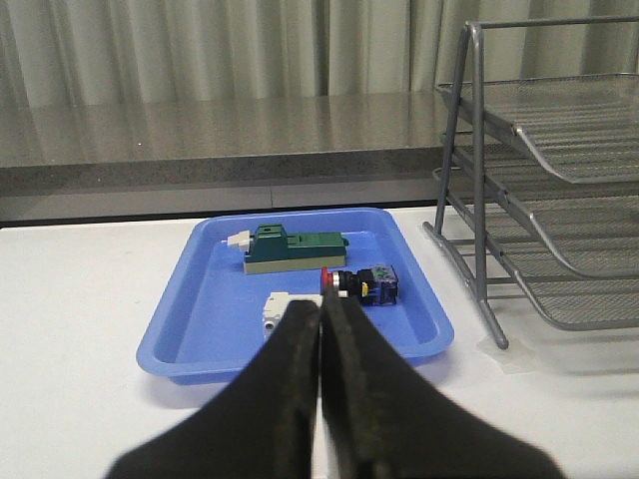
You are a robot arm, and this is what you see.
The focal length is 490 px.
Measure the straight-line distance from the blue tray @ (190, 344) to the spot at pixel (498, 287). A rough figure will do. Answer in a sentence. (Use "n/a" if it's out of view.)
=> It comes to 321 millimetres.
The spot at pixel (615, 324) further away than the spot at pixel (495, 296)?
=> no
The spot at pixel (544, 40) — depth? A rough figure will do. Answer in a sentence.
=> That's 1314 millimetres.
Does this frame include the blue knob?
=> no
